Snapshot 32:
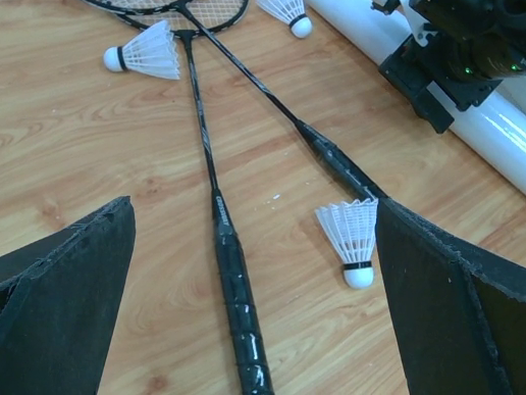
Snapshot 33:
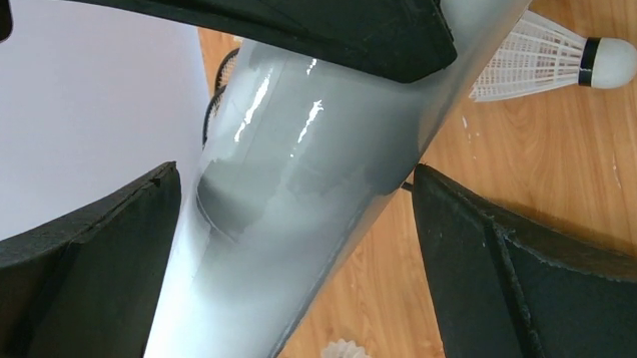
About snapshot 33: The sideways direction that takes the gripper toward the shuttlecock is right.
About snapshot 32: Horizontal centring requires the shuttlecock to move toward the left.
